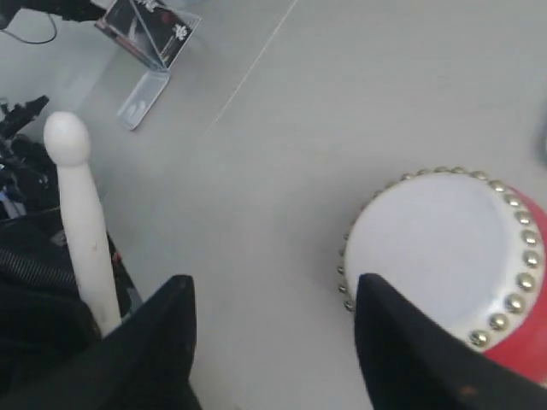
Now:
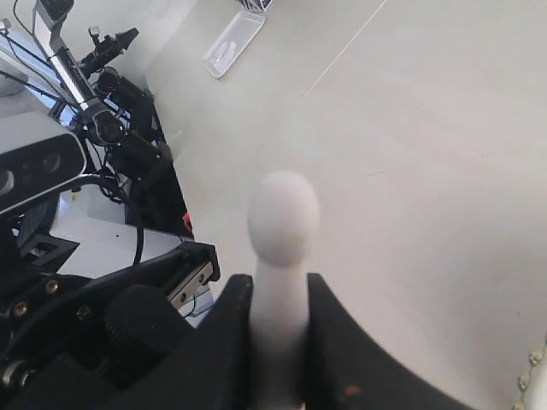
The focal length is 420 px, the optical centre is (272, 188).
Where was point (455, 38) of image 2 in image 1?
[312, 70]
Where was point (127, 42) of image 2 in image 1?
[38, 109]
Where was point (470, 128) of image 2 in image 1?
[326, 129]
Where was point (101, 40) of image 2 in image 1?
[10, 109]
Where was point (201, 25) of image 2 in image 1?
[111, 88]
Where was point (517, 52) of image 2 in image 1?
[351, 73]
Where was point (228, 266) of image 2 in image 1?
[157, 281]
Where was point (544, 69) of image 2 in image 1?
[367, 82]
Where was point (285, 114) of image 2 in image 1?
[194, 147]
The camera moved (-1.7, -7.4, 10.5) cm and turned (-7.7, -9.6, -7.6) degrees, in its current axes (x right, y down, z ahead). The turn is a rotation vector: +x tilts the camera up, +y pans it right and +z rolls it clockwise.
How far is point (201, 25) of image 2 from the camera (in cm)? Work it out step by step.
In image 1: (111, 88)
Lens distortion: small
With the camera's turn undone = (111, 88) rotated by (7.7, 9.6, 7.6) degrees = (200, 16)
Shift in y = 16 - 25 = -9 px, too small to triangulate
Estimated depth ~ 143.8 cm
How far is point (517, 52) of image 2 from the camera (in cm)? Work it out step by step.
In image 1: (351, 73)
Lens distortion: small
With the camera's turn undone = (351, 73) rotated by (7.7, 9.6, 7.6) degrees = (453, 20)
Shift in x = 453 - 517 = -64 px
Pixels from centre = 453 - 272 = 181 px
Depth = (focal length * move right - pixels from centre * move ahead) / shift = (420 * (-1.7) - 181 * 10.5) / (-64) = (-714 - 1900.5) / (-64) = -2614.5 / (-64) = 40.9 cm
